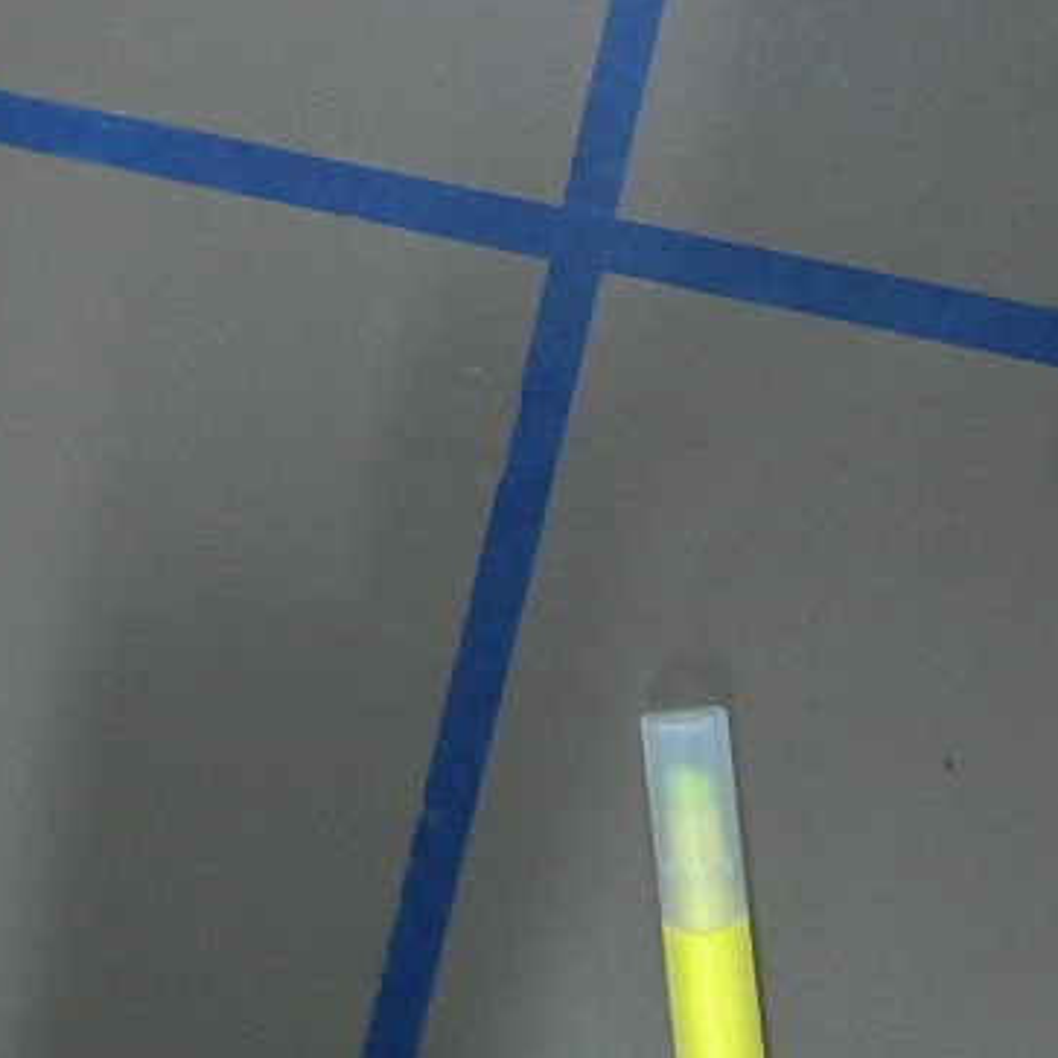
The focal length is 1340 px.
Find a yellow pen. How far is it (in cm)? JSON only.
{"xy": [689, 741], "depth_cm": 23.7}
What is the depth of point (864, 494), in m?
0.24
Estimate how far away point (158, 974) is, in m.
0.25
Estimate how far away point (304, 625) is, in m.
0.25
